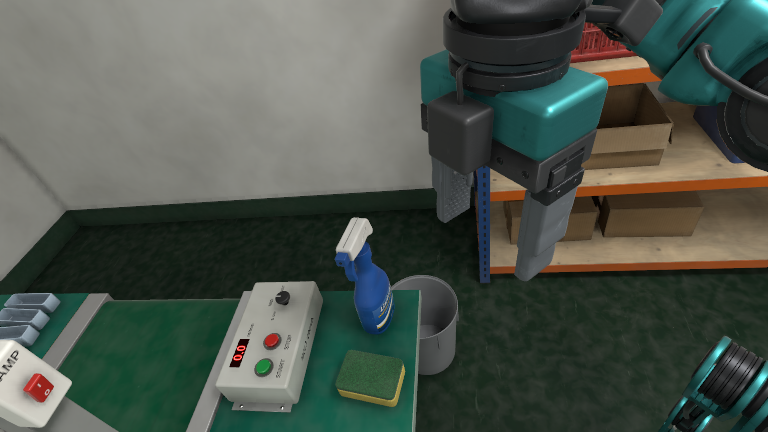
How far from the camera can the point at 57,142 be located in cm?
202.8

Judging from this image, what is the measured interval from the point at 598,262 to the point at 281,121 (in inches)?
53.79

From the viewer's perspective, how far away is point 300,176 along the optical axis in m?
2.019

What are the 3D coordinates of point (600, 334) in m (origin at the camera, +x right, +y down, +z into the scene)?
(0.739, 0.404, 1.462)

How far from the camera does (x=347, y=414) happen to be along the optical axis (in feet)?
2.137

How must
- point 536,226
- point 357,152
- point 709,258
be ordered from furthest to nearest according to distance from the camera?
point 357,152, point 709,258, point 536,226

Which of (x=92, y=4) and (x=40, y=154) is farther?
(x=40, y=154)

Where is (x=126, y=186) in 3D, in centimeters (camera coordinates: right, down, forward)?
(-131.3, -15.0, 218.5)

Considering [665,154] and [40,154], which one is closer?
[665,154]

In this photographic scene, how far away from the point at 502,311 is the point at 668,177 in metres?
0.696

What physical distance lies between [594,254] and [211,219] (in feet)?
6.022

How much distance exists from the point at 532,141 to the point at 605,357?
144.5cm

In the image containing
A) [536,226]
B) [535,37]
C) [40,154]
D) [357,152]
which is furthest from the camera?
[40,154]

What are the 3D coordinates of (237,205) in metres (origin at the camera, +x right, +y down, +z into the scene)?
(-0.746, -0.054, 2.183)

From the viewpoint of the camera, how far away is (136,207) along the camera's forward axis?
2.273 meters

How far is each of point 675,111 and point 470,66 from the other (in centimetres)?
166.1

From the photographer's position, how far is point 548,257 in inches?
11.44

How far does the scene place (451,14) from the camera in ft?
0.780

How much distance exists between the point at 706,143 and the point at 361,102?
1194mm

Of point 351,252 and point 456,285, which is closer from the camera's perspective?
point 351,252

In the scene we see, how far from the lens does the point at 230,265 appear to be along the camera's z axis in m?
2.005

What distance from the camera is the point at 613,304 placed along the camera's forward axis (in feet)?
5.038

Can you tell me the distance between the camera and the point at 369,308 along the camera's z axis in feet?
2.255
